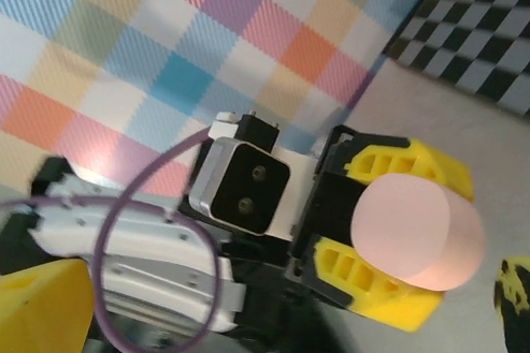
Q1. Grasp planning: width of the pink oval plastic charging case located at (x=415, y=230)? Give it in cm.
A1. 3.9 cm.

Q2. So how far away from us is the pink oval plastic charging case located at (x=415, y=230) in this picture? Give it in cm.
A2. 15.6 cm.

Q3. Along whichever side is longest, how long is the pink oval plastic charging case located at (x=415, y=230)? Give it in cm.
A3. 5.6 cm.

